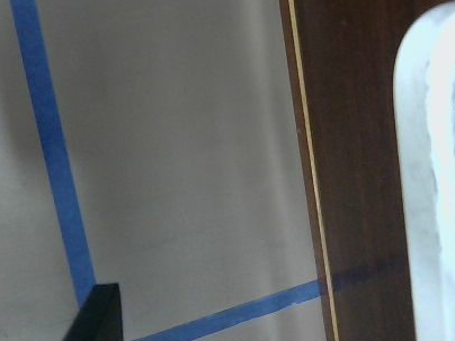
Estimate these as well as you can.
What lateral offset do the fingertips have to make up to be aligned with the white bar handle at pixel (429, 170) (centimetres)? Right: 3.3 cm.
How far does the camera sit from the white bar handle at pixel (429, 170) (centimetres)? 12.1 cm.
